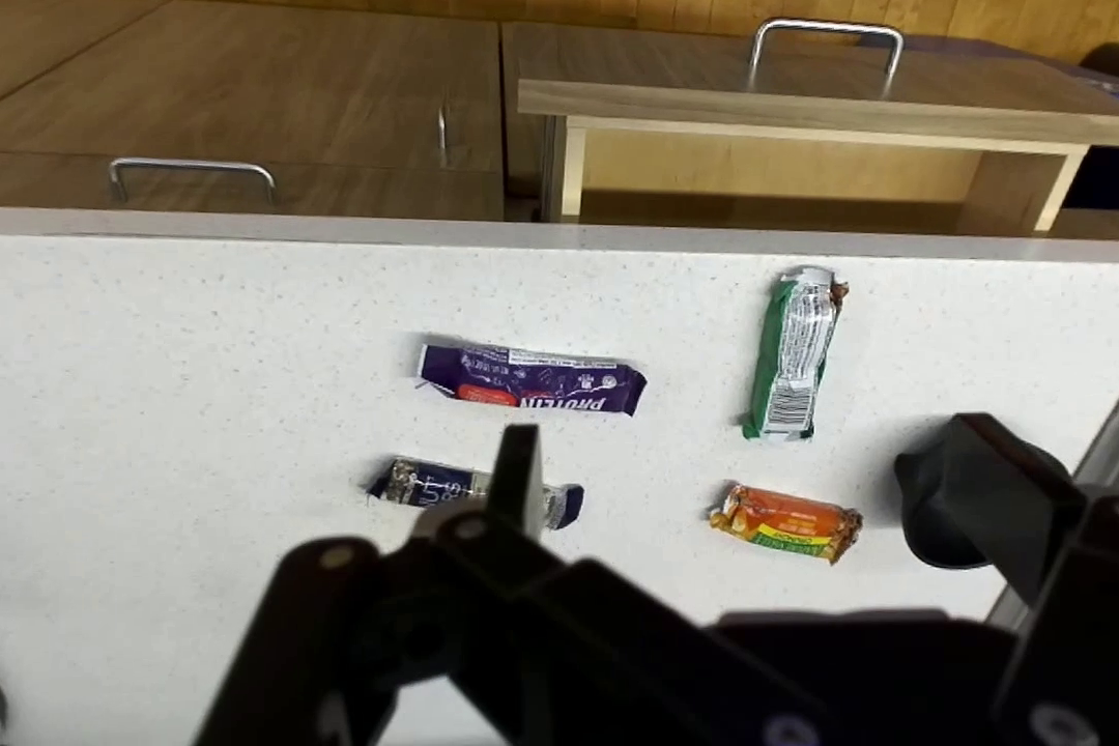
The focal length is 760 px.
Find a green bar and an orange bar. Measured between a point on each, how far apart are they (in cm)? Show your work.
Green bar: pixel (793, 352), depth ≈ 49.4 cm
Orange bar: pixel (787, 520), depth ≈ 59.7 cm
Difference in the image plane ≈ 13.3 cm
Depth difference = 59.7 - 49.4 = 10.3 cm
Straight-line distance = √(difference in the image plane² + depth difference²) = √(13.3² + 10.3²) = 16.8 cm
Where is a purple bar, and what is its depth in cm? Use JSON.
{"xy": [534, 381], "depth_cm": 48.4}
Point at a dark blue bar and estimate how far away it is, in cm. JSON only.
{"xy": [430, 483], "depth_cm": 53.6}
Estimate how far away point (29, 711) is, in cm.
65.0
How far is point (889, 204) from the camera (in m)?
0.64
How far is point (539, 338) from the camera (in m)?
0.49
